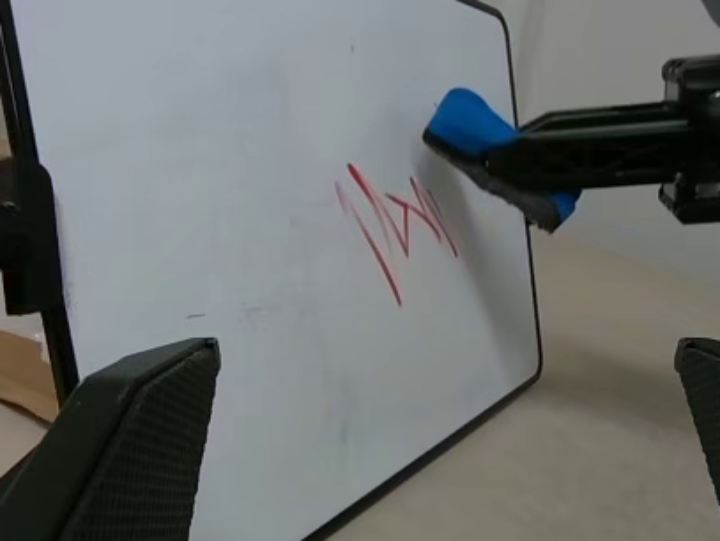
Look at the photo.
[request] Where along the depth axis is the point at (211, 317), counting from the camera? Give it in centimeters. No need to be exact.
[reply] 20 centimeters
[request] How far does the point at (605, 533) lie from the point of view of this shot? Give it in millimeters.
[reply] 253 millimeters
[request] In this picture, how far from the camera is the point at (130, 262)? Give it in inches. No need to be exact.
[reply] 7 inches
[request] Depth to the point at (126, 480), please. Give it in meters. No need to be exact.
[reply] 0.07 meters
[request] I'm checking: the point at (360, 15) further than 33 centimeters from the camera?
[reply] no
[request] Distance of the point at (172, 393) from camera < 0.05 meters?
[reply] no
